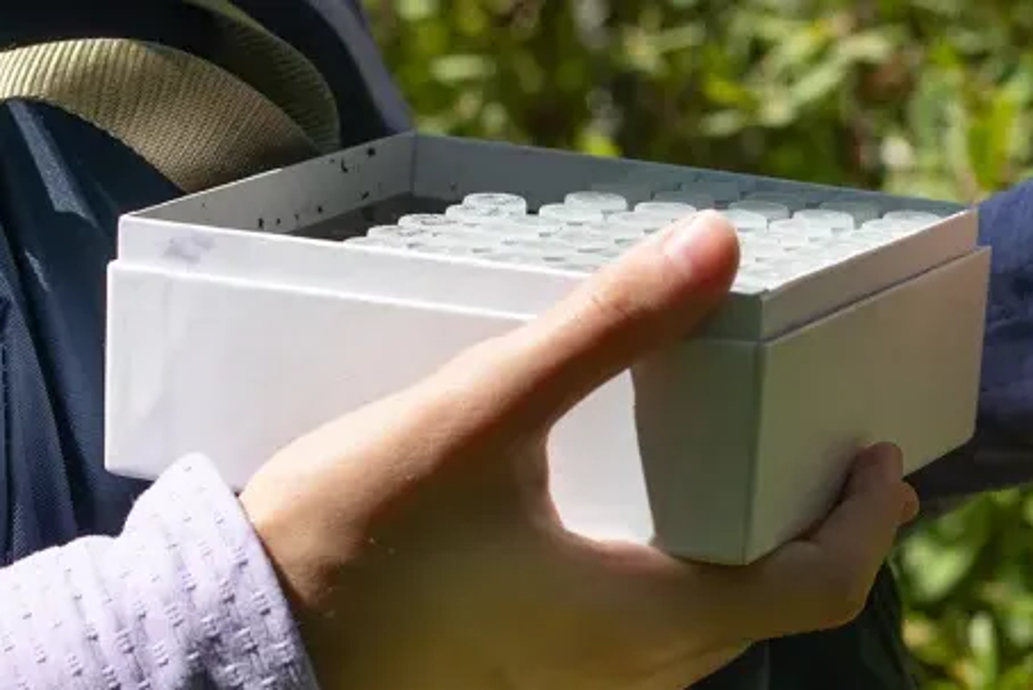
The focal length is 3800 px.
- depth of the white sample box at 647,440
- Approx. 69.4 centimetres
